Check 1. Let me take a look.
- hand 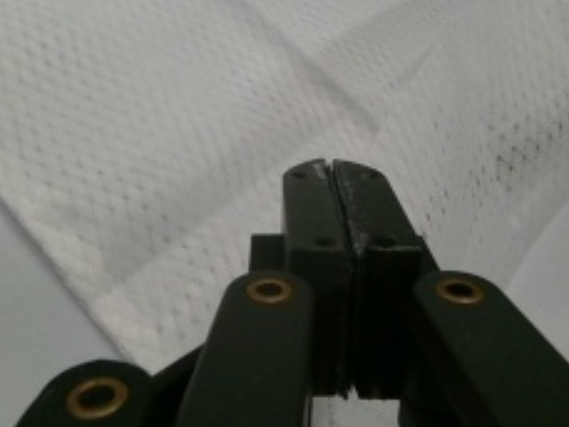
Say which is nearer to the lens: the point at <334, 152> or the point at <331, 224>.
the point at <331, 224>
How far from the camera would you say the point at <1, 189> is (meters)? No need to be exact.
roughly 0.17 metres
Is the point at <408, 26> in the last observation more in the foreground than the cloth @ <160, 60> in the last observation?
no
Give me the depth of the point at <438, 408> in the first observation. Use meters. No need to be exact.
roughly 0.07 metres
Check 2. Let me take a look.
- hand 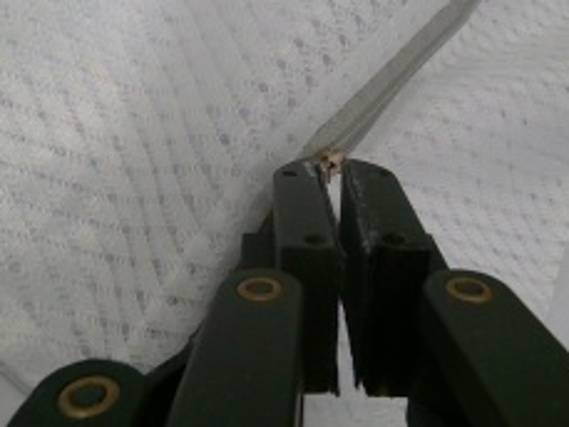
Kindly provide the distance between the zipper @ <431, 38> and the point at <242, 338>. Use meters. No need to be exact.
roughly 0.13 metres
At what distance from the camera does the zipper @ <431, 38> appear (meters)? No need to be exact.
roughly 0.16 metres
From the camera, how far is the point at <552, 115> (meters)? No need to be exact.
roughly 0.17 metres
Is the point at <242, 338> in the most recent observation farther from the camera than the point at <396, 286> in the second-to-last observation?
no
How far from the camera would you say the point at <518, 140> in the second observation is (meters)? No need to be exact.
roughly 0.17 metres
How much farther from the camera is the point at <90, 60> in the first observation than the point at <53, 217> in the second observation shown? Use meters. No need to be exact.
0.10 metres
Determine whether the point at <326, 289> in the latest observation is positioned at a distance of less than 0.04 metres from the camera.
no
